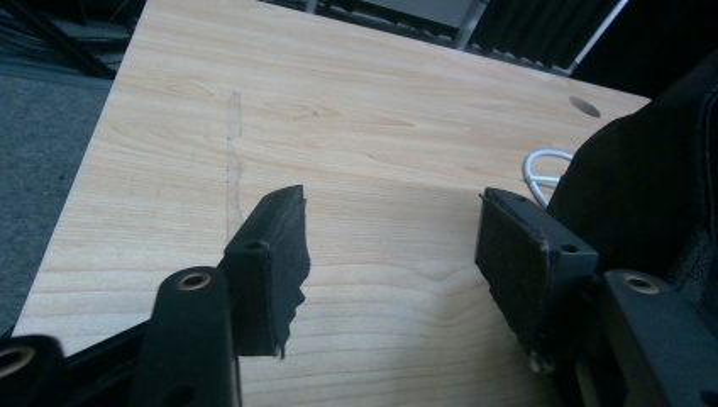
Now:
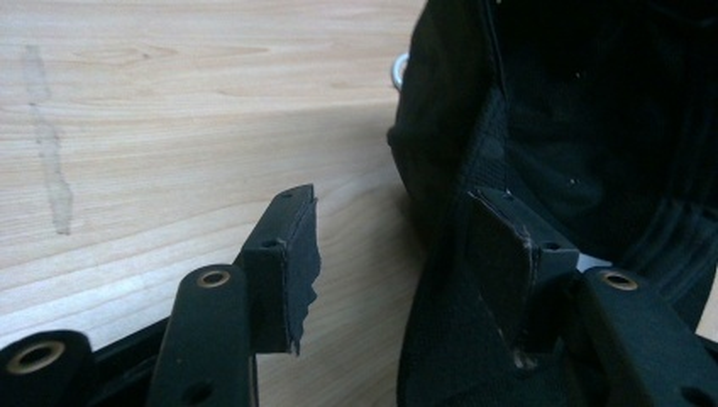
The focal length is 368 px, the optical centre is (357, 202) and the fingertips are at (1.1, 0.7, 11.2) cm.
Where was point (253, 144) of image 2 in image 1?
[390, 210]
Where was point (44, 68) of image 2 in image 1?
[241, 111]
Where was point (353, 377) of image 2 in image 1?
out of view
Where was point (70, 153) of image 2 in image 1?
[247, 184]
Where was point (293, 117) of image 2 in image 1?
[428, 192]
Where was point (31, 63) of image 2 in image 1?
[233, 106]
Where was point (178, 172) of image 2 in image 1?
[326, 220]
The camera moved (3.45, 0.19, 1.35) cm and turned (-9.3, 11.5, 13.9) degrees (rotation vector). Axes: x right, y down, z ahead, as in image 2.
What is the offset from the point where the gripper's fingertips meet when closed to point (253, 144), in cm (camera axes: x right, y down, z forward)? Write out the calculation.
Match in image 1: (390, 210)
Lens distortion: small
Corrected for the turn = (390, 210) rotated by (9.3, -11.5, -13.9) degrees = (310, 151)
Disparity in x = 310 - 253 = 57 px
Pixels from centre = 310 - 357 = -47 px
Depth = (focal length * move right - pixels from centre * move ahead) / disparity = (368 * 3.45 - (-47) * 1.35) / 57 = (1269.6 - (-63.45)) / 57 = 1333.05 / 57 = 23.4 cm
Right of the camera = (x - centre x) * depth / focal length = (253 - 357) * 23.4 / 368 = -6.6 cm
Down from the camera = (y - centre y) * depth / focal length = (144 - 202) * 23.4 / 368 = -3.7 cm
Offset = (right, down, depth) - fingertips = (-6.6, -3.7, 23.4) - (1.1, 0.7, 11.2) = (-7.7, -4.4, 12.2) cm
Between the fingers? no
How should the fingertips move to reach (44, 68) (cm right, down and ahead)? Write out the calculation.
Match in image 1: (241, 111)
Lens distortion: small
Corrected for the turn = (241, 111) rotated by (9.3, -11.5, -13.9) degrees = (115, 78)
Disparity in x = 115 - 44 = 71 px
Pixels from centre = 115 - 357 = -242 px
Depth = (focal length * move right - pixels from centre * move ahead) / disparity = (368 * 3.45 - (-242) * 1.35) / 71 = (1269.6 - (-326.7)) / 71 = 1596.3 / 71 = 22.5 cm
Right of the camera: about -19.3 cm
Down from the camera: about -8.3 cm
Offset = (right, down, depth) - fingertips = (-19.3, -8.3, 22.5) - (1.1, 0.7, 11.2) = (-20.4, -9.0, 11.3) cm
Between the fingers? no
